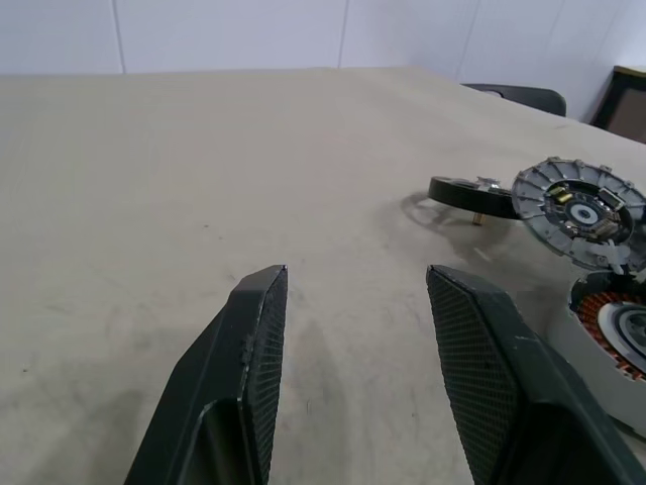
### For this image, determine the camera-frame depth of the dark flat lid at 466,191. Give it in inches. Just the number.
10.1

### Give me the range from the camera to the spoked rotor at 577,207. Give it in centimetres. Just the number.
22.9

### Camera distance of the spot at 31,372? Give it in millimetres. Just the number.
154

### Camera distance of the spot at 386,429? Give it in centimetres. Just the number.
15.1

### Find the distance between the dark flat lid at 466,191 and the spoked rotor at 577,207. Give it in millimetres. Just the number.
63

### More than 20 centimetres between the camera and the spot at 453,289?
No.

